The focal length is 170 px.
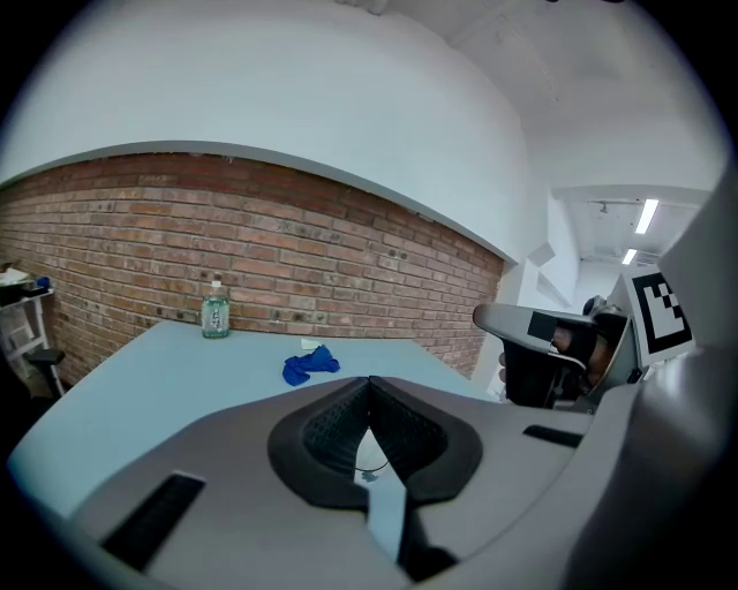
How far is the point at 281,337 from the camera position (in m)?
0.681

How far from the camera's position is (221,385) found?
32.9 cm

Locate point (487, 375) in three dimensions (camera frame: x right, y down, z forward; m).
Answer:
(1.074, 0.736, 1.331)

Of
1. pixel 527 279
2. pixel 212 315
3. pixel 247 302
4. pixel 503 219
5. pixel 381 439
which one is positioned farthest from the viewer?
pixel 527 279

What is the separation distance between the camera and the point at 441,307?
41.74 inches

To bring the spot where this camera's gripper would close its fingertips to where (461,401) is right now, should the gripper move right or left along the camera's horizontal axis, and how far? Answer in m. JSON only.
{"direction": "right", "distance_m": 0.037}

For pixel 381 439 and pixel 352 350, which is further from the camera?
pixel 352 350

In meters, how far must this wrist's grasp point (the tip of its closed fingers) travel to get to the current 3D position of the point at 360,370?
0.513

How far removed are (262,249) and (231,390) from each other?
505 mm

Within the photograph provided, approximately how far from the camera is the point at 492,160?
857mm

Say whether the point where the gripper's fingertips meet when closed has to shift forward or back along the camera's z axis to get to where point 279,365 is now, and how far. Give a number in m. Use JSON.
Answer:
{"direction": "forward", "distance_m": 0.379}

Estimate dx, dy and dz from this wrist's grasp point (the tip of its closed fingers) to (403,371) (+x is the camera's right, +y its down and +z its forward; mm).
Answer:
(119, 238, 510)

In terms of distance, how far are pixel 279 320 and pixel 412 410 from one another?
0.739m

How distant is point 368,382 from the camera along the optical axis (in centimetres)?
10.0

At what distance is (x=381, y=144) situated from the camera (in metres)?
0.572

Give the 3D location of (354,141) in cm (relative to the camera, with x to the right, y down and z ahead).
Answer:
(-5.6, -58.2, 53.1)

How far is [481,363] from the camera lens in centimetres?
139.9

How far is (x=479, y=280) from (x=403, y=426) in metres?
1.387

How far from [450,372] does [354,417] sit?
0.727m

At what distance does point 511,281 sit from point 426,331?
0.942 meters

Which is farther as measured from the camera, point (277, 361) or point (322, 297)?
point (322, 297)

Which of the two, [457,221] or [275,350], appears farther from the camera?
[457,221]

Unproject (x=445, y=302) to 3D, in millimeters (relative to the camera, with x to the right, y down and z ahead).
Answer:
(492, 50, 1071)

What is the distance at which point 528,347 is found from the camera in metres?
0.105

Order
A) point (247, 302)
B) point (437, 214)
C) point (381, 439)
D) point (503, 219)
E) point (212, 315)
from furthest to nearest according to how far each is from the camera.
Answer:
point (503, 219) → point (437, 214) → point (247, 302) → point (212, 315) → point (381, 439)

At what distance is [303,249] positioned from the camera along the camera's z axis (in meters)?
0.675

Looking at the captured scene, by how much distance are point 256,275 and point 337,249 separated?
35.0 cm
